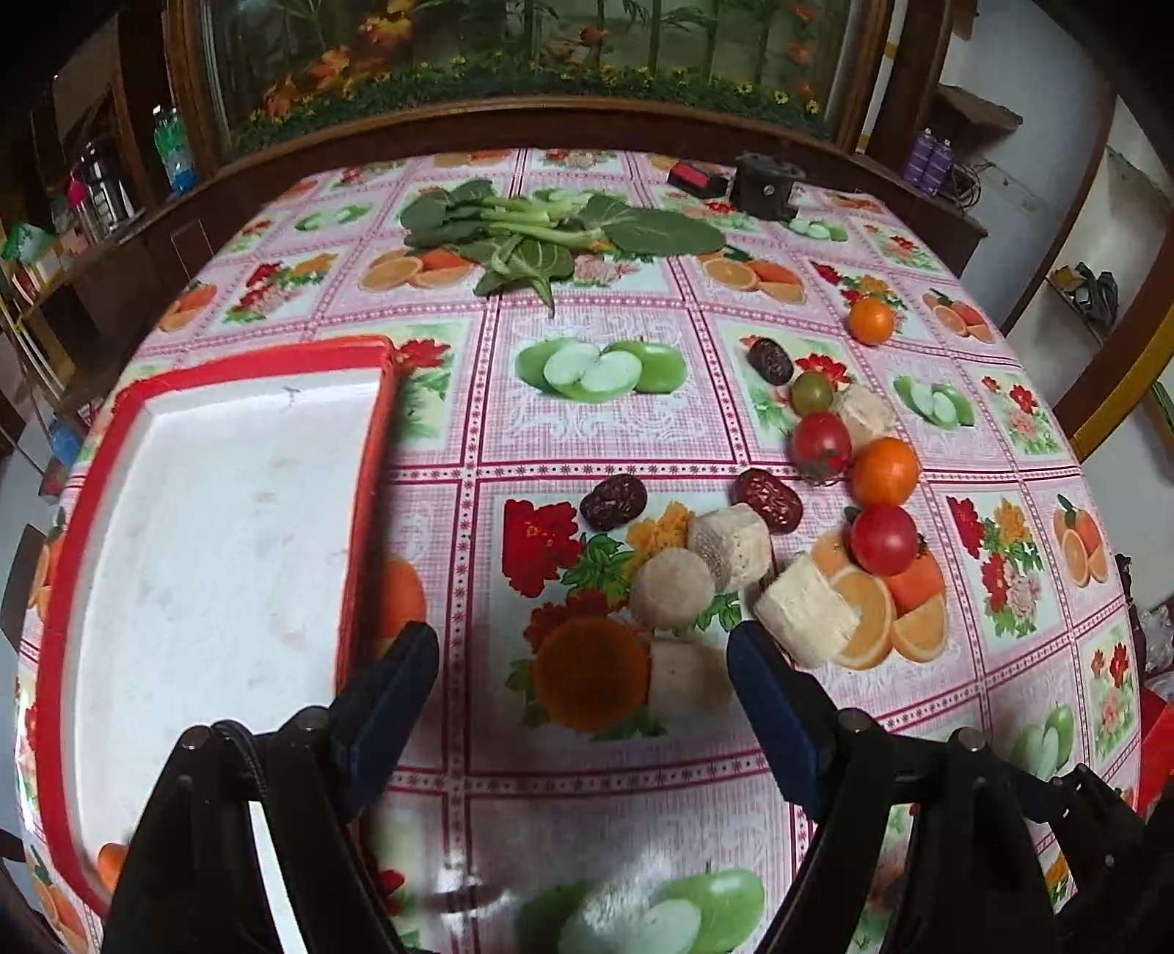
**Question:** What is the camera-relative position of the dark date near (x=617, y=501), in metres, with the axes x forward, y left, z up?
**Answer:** (0.166, -0.013, 0.002)

